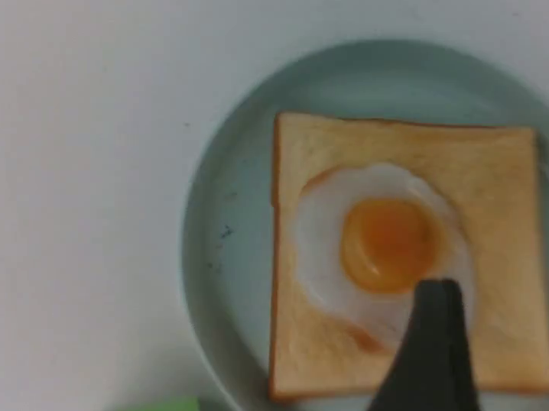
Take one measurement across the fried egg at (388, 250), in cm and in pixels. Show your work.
Physical size ≈ 6.7 cm
Edges: (298, 280), (459, 228)
Size in pixels = √((459 - 298)² + (280 - 228)²) = 169 px
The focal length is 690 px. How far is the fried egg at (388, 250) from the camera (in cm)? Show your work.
Depth = focal length · physical size / size in pixels = 690 · 6.7 / 169 = 27.4 cm
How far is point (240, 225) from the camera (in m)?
0.278
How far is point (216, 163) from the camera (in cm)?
27.6
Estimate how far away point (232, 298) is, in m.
0.273
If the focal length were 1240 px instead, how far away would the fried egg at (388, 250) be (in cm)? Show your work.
Depth = focal length · physical size / size in pixels = 1240 · 6.7 / 169 = 49.2 cm
